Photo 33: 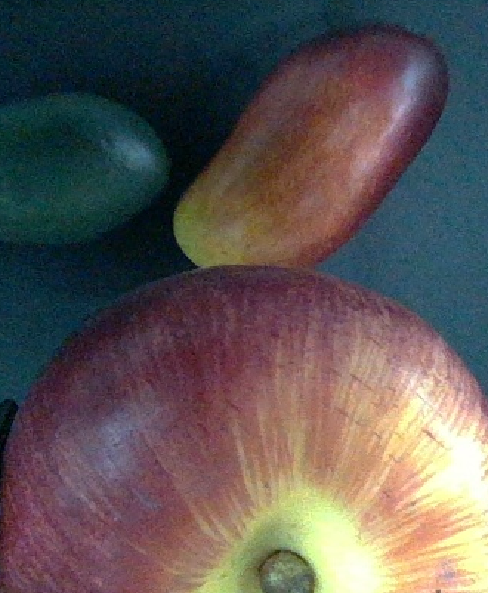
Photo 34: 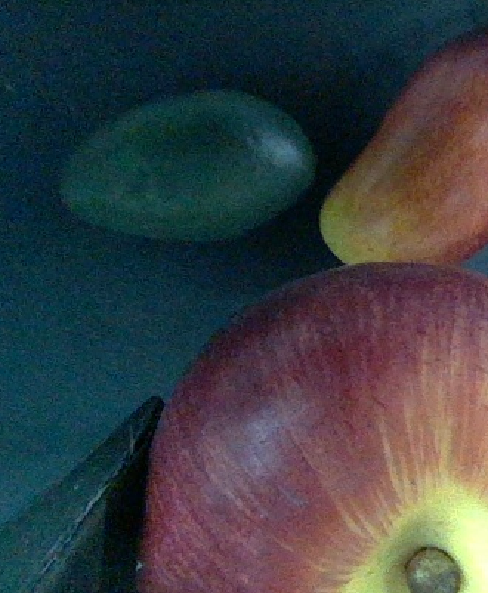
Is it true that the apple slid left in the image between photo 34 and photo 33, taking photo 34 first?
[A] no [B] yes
B
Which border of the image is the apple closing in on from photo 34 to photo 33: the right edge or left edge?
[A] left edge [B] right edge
A
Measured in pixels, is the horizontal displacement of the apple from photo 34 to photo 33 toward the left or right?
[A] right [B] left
B
